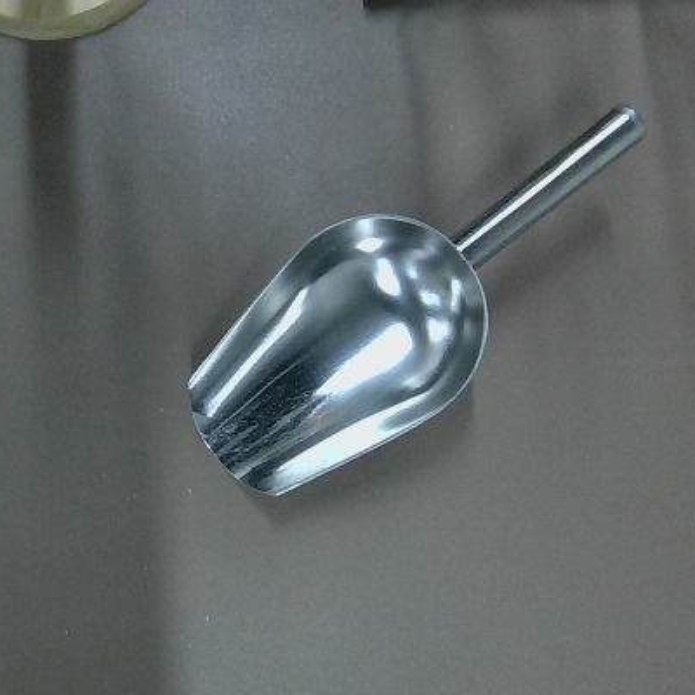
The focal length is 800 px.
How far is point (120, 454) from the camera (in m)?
0.403
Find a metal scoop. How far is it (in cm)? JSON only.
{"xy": [358, 343], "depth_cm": 37.8}
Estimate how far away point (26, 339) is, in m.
0.409
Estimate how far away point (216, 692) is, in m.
0.394
